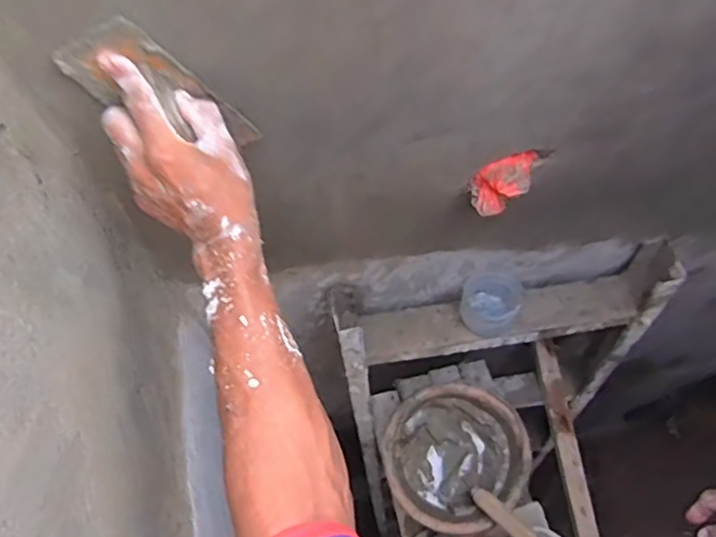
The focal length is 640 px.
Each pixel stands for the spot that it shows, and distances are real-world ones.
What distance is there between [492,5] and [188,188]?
24.8 centimetres

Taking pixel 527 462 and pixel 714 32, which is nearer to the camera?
pixel 714 32

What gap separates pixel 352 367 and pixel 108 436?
0.539 m

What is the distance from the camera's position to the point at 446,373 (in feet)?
4.385

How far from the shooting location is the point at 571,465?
1344mm

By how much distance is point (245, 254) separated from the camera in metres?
0.465

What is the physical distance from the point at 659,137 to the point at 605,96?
13.0 cm

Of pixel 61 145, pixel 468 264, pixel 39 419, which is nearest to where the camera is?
pixel 39 419

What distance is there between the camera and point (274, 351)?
17.38 inches

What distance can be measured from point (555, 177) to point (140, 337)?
0.486 m

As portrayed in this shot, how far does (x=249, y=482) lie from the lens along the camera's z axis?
39.7 centimetres

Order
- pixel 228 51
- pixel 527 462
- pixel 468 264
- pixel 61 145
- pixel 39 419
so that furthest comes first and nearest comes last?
pixel 527 462, pixel 468 264, pixel 61 145, pixel 228 51, pixel 39 419

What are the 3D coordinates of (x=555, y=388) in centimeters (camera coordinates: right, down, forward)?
(42.0, 25.6, 136.5)

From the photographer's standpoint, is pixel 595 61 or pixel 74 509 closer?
pixel 74 509

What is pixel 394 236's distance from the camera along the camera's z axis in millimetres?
824

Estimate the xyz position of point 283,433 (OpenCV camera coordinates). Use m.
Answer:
(-0.049, 0.108, 0.414)

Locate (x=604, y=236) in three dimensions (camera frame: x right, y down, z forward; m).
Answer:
(0.351, -0.045, 0.929)

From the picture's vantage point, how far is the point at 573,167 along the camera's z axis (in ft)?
2.308

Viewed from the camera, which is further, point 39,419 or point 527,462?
point 527,462

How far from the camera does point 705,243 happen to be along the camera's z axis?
104.7 cm

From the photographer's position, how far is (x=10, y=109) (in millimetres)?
441

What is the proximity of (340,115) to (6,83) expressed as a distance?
25.0cm

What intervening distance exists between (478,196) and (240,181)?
1.035 ft
